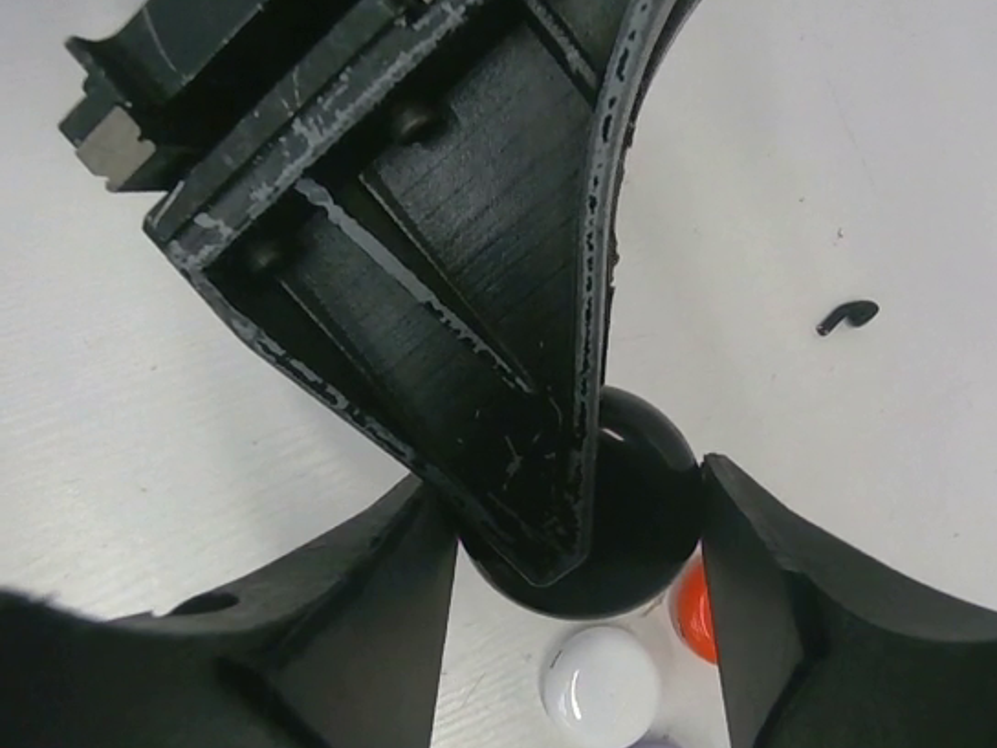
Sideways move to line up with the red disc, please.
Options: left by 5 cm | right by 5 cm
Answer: right by 5 cm
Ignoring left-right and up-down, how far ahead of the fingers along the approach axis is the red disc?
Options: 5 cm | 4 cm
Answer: 4 cm
